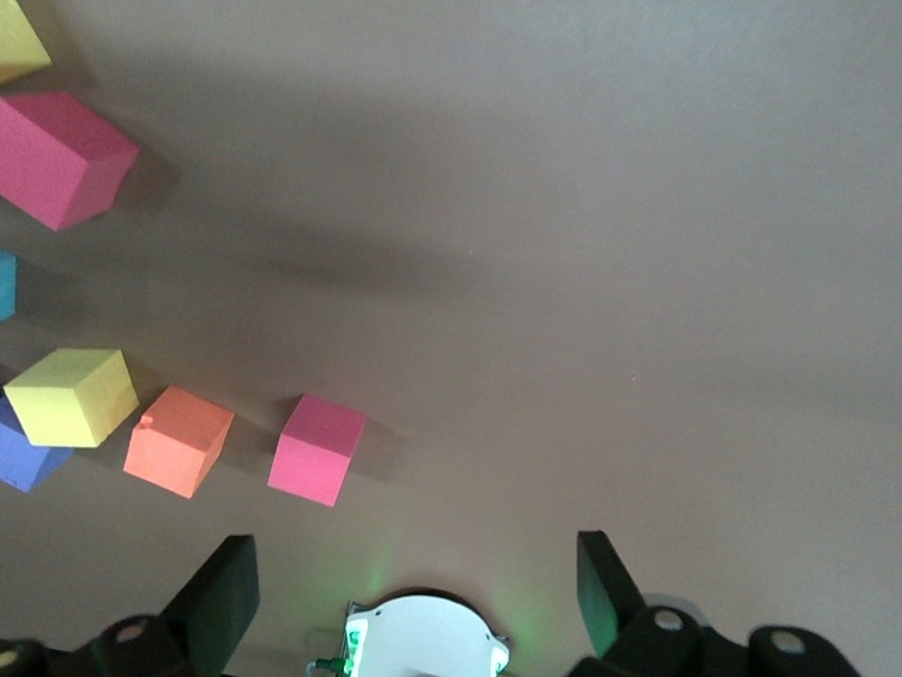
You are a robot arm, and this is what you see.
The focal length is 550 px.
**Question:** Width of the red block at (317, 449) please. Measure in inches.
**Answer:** I'd estimate 2.4 inches.

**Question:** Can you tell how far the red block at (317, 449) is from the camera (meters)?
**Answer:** Roughly 0.440 meters from the viewpoint.

